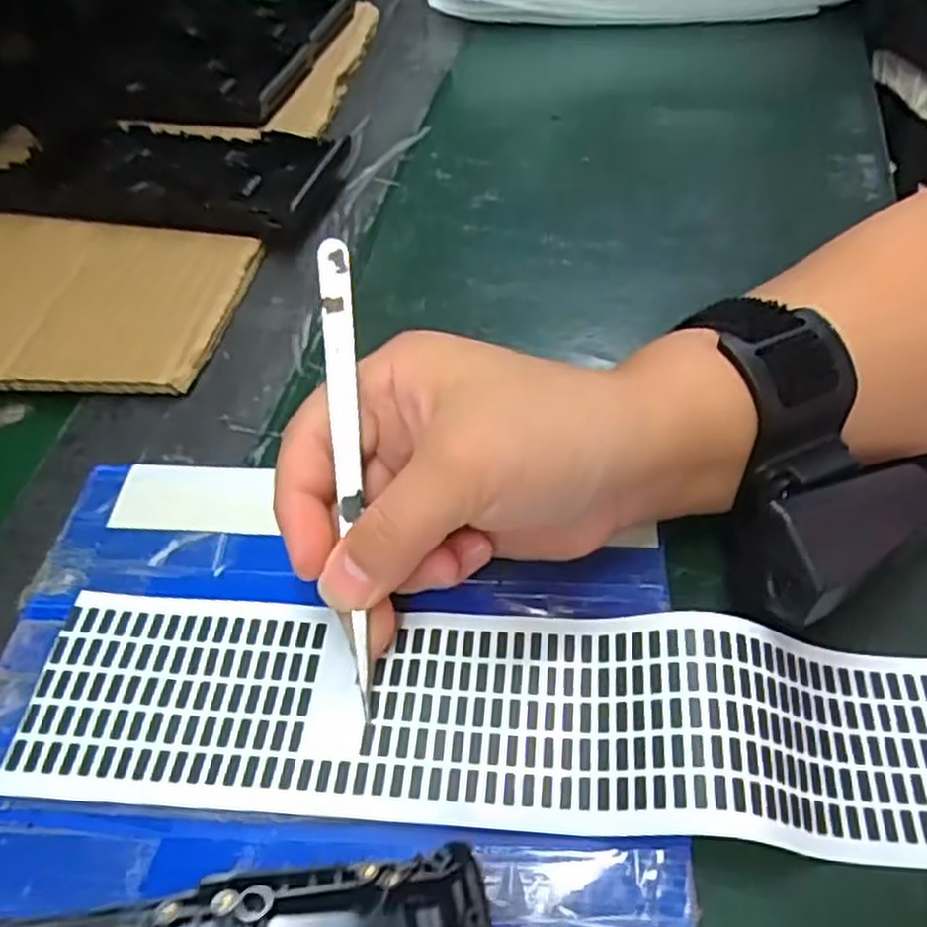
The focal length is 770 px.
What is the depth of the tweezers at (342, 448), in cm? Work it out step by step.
Edge pixels: (336, 237), (366, 721)
Real span across the line of sight ~ 13.7 cm
Span in pixels = sqrt((366 - 336)**2 + (721 - 237)**2) = 485 px
Distance from the camera = focal length * real span / span in pixels = 770 * 13.7 / 485 = 21.8 cm
